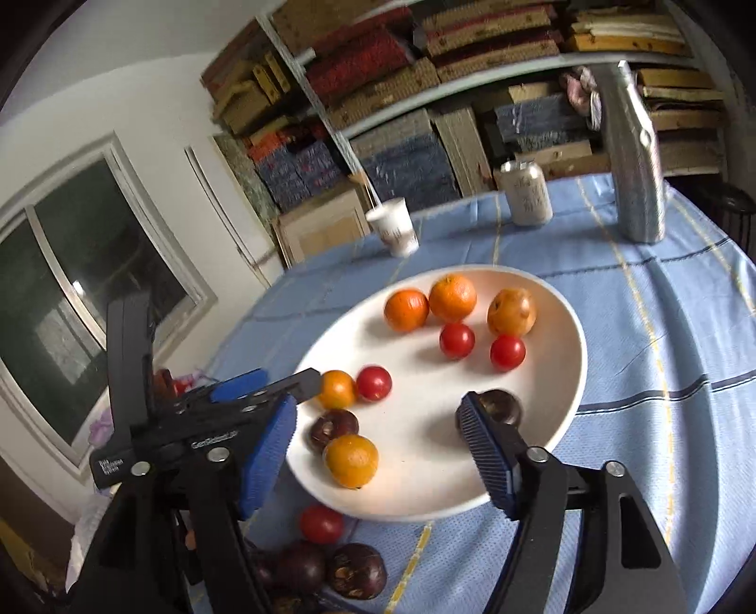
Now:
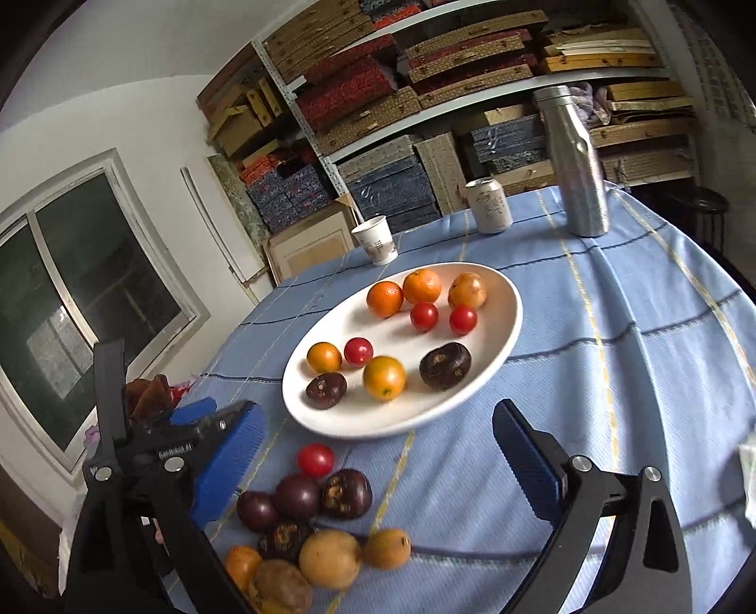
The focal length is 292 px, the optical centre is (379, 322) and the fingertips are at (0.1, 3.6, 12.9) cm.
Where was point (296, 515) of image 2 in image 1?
[300, 589]
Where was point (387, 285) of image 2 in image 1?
[410, 294]
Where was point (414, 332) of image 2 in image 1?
[444, 359]
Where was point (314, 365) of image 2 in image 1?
[320, 397]
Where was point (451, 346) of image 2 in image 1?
[501, 395]
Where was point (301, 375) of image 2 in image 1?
[306, 407]
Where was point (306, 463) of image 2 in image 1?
[309, 526]
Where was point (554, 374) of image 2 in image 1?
[613, 437]
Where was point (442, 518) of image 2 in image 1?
[466, 608]
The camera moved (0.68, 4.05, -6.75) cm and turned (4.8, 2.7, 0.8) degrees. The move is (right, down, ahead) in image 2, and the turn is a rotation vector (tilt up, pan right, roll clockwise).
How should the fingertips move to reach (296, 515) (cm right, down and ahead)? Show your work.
In image 1: (300, 589)
Lens distortion: too large to triangulate
Depth by eye ≈ 17.3 cm
Right of the camera ≈ -6.1 cm
Down from the camera ≈ 14.2 cm
From the fingertips = (right, down, depth) - fingertips = (-6.1, 14.2, 17.3) - (0.1, 3.6, 12.9) = (-6.2, 10.6, 4.4) cm
If I closed now, would that point be between the fingertips? no
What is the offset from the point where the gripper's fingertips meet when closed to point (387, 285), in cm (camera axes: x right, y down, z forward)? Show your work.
In image 1: (410, 294)
Lens distortion: small
Without the rotation = (410, 294) rotated by (-4.8, -2.7, -0.8) degrees = (396, 318)
Parallax in y = 318 - 285 = 33 px
Pixels from centre = 318 - 322 = -4 px
Depth = (focal length * move down - pixels from centre * move ahead) / parallax = (292 * 4.05 - (-4) * (-6.75)) / 33 = (1182.6 - 27) / 33 = 1155.6 / 33 = 35.0 cm
Right of the camera = (x - centre x) * depth / focal length = (387 - 379) * 35.0 / 292 = 1.0 cm
Down from the camera = (y - centre y) * depth / focal length = (285 - 322) * 35.0 / 292 = -4.4 cm
From the fingertips = (right, down, depth) - fingertips = (1.0, -4.4, 35.0) - (0.1, 3.6, 12.9) = (0.9, -8.0, 22.1) cm
If I closed now, would that point be between the fingertips? no
